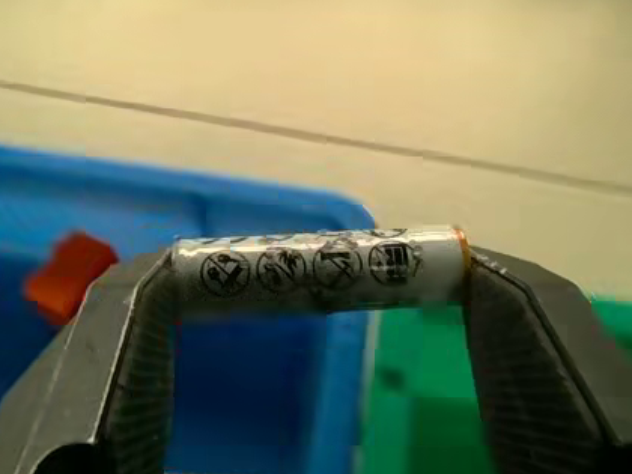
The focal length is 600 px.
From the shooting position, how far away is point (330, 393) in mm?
157

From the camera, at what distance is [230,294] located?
0.306 ft

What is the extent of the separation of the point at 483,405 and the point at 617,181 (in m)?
0.22

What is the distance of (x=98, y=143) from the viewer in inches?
11.12

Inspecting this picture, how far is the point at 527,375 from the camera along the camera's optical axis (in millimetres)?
72

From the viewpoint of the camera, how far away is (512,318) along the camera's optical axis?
7.8 centimetres

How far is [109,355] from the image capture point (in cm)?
6.4

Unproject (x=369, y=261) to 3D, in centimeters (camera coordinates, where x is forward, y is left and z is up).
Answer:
(9.4, -0.8, -0.4)

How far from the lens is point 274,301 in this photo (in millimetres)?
94

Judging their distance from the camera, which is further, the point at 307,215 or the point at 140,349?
the point at 307,215

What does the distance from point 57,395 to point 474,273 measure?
0.204 ft

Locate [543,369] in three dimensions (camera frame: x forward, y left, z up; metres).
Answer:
(0.068, -0.025, -0.015)

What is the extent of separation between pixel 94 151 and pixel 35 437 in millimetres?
245

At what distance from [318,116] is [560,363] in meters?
0.24

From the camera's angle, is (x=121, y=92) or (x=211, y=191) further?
(x=121, y=92)

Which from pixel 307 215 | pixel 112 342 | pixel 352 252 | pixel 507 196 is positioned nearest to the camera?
pixel 112 342

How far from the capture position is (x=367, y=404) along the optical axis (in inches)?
5.71

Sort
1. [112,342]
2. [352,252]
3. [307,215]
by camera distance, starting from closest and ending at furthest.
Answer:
[112,342]
[352,252]
[307,215]

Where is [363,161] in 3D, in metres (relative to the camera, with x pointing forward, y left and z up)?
(0.278, -0.022, 0.035)

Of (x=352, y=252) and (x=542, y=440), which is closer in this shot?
(x=542, y=440)

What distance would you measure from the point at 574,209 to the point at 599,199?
0.01 m

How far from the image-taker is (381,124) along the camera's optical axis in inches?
11.38

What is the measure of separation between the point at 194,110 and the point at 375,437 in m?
0.20
